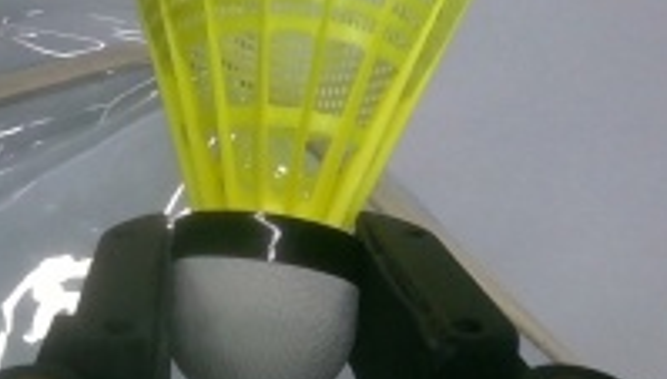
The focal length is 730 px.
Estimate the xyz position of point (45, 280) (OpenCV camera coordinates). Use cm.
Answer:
(-13.2, 4.1, 31.5)

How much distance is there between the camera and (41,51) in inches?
13.46

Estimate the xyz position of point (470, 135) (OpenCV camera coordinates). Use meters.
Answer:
(0.070, -0.028, 0.412)

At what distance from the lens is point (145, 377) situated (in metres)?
0.07

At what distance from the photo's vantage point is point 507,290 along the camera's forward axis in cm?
39.2

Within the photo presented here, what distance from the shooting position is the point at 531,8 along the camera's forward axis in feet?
1.48

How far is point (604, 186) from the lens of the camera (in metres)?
0.43

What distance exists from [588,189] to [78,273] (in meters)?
0.28

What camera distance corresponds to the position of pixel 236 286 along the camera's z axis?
0.304 feet

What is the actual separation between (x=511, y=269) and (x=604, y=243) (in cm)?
5.8

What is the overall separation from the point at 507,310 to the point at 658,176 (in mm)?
126

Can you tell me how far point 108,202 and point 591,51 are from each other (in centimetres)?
28.9

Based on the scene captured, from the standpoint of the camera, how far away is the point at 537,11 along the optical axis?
0.45m

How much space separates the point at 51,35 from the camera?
13.61 inches

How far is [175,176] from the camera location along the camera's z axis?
350 mm

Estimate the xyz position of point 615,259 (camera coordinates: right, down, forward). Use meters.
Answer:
(0.146, 0.038, 0.419)
